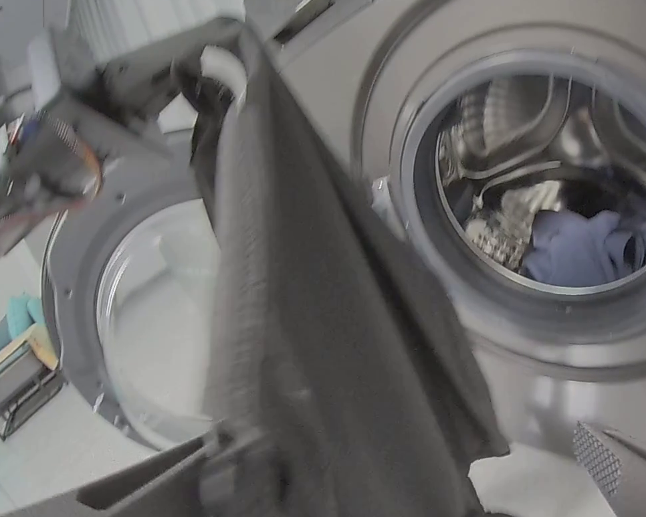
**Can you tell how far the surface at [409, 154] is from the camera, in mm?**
372 mm.

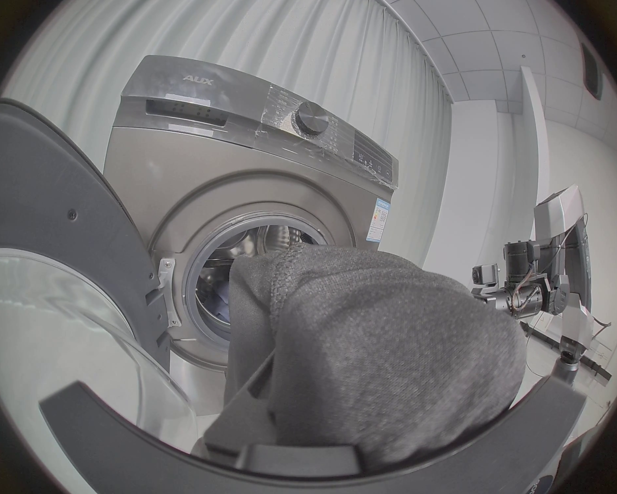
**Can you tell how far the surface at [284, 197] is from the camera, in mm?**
294 mm.

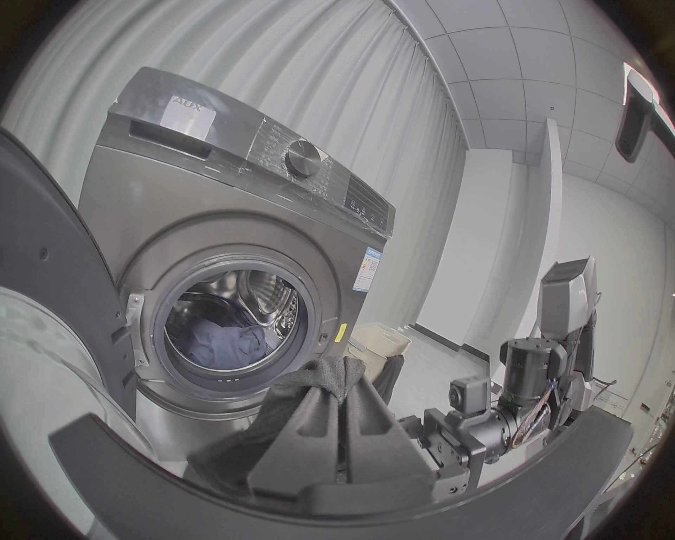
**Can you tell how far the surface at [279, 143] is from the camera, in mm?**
240 mm.

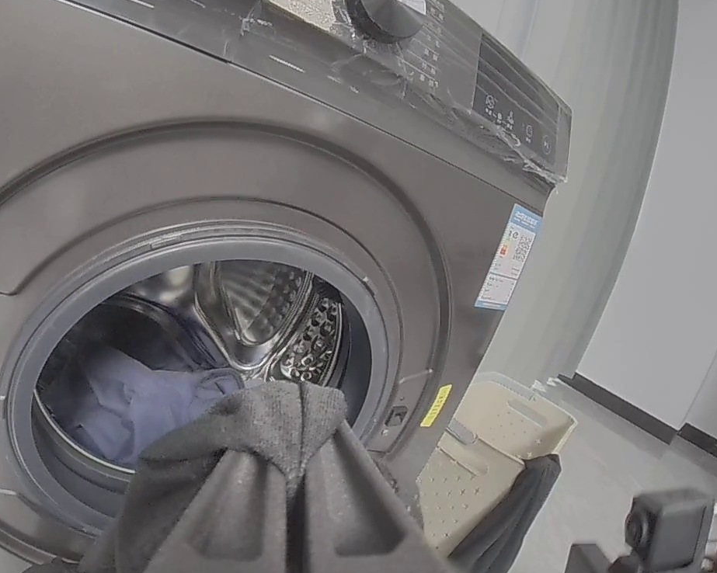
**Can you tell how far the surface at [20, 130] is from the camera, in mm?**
152 mm.

